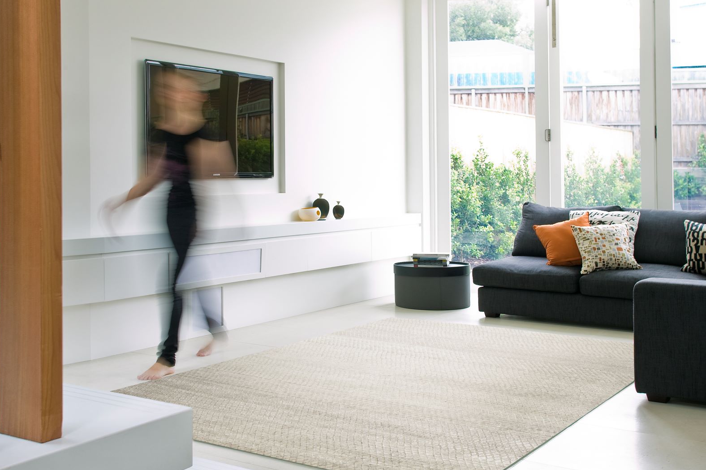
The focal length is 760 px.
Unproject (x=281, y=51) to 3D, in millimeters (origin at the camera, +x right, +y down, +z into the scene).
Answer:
(-552, -1417, 5902)

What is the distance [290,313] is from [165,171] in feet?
7.40

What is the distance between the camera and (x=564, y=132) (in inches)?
281

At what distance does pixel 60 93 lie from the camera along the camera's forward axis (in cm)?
132

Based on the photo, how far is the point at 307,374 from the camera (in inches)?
158

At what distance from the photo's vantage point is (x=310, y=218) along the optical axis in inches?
237

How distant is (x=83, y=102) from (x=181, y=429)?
3304mm

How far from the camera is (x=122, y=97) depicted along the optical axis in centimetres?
464

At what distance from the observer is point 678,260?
569 cm

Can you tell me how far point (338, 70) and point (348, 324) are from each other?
7.50 feet

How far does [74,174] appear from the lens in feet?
14.3

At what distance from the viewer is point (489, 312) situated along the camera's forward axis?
229 inches

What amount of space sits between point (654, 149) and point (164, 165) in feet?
15.1

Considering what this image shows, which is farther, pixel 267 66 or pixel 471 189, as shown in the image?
pixel 471 189

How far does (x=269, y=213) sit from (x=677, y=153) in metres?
3.60

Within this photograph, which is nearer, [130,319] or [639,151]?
[130,319]

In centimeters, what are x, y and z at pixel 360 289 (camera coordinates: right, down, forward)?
(6, 48, 671)

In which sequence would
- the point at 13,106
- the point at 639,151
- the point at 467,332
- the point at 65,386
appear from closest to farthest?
1. the point at 13,106
2. the point at 65,386
3. the point at 467,332
4. the point at 639,151

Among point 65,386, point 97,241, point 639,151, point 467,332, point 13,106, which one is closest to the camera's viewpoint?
point 13,106

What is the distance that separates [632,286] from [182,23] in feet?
11.5

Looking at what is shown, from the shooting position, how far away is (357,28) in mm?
6806

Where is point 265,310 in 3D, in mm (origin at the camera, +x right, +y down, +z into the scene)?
(-652, 560, 5665)

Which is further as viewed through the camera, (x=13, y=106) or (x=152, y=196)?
(x=152, y=196)
